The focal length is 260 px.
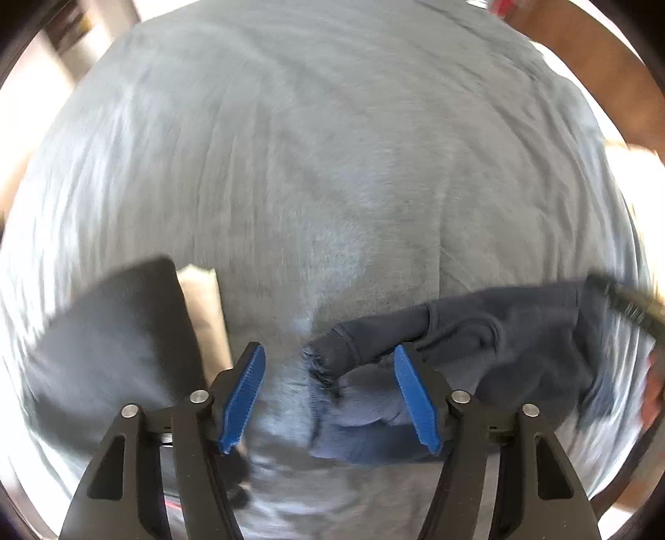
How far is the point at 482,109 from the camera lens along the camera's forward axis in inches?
11.65

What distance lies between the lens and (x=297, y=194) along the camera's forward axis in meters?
0.246

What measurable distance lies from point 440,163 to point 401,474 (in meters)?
0.342

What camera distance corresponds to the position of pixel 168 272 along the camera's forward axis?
14.8 centimetres

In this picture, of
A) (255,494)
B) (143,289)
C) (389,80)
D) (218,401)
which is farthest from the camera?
(389,80)

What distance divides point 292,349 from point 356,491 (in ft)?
0.515

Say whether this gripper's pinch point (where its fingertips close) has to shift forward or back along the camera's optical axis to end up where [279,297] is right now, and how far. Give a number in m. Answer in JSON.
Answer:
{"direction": "forward", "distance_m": 0.096}

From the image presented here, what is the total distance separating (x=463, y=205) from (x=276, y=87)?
29.8 centimetres

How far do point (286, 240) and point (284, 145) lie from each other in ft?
0.389

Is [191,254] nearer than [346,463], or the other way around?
[346,463]

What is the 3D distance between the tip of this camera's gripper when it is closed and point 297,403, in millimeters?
110

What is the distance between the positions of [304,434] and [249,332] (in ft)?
0.348

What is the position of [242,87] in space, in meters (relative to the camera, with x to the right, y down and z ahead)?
(-0.129, -0.288, 0.281)

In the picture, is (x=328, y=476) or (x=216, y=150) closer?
(x=328, y=476)

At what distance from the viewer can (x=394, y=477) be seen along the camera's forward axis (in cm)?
19.1

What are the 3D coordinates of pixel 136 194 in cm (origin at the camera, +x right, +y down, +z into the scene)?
(-24.7, -11.3, 24.4)

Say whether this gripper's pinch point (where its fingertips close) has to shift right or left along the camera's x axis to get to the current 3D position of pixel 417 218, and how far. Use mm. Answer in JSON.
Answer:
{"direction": "right", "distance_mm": 90}

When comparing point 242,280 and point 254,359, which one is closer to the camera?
point 254,359

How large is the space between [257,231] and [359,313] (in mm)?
123

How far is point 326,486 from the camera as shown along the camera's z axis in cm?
18.6

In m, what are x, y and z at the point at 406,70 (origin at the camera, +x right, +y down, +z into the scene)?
(0.127, -0.354, 0.305)

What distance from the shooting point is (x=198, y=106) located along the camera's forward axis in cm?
27.3

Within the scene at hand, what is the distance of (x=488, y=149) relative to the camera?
276 mm

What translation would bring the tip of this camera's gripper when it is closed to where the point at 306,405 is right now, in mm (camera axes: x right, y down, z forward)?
(-20, 74, 78)

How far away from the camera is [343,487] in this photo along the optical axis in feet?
0.613

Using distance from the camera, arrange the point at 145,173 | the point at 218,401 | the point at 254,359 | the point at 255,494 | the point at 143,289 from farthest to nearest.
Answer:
the point at 145,173, the point at 255,494, the point at 143,289, the point at 254,359, the point at 218,401

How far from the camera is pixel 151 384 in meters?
0.121
